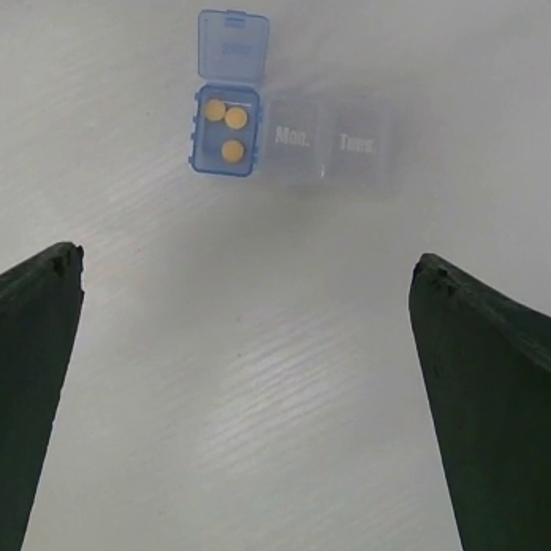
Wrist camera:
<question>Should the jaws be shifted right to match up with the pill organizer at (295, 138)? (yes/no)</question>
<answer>yes</answer>
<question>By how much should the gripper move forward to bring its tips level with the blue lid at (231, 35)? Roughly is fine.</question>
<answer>About 12 cm.</answer>
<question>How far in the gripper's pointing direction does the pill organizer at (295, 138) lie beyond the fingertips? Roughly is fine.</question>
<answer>11 cm from the fingertips.</answer>
